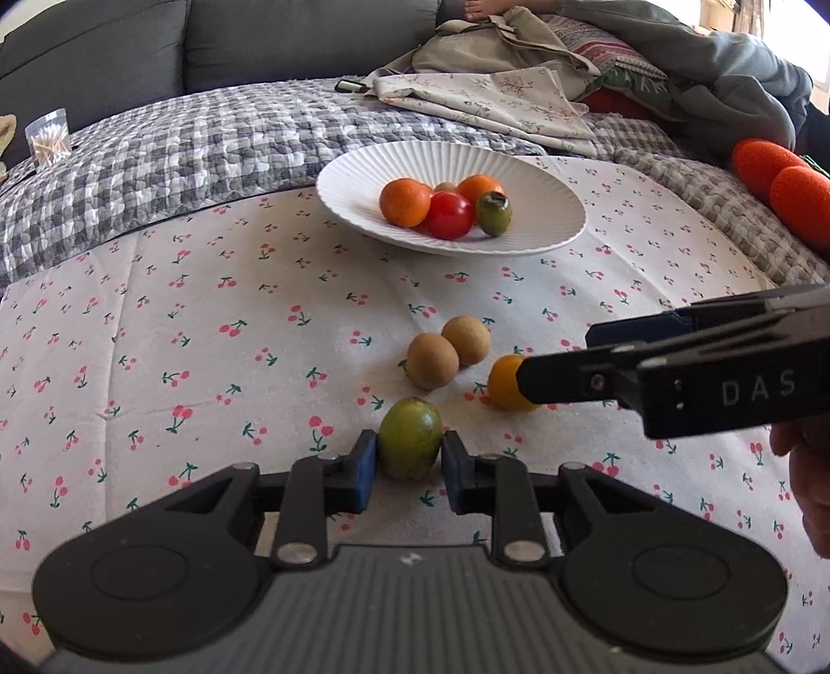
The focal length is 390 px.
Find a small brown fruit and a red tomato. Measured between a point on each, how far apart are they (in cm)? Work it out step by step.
Small brown fruit: pixel (430, 356), depth ≈ 19.0 cm
Red tomato: pixel (451, 216), depth ≈ 27.3 cm
Offset in the image plane ≈ 10.4 cm
Depth offset = 27.3 - 19.0 = 8.3 cm
Straight-line distance = √(offset in the image plane² + depth offset²) = √(10.4² + 8.3²) = 13.3 cm
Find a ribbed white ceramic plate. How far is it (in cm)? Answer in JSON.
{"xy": [549, 216], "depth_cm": 29.0}
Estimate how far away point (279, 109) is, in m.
0.381
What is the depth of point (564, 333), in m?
0.236
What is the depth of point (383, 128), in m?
0.379
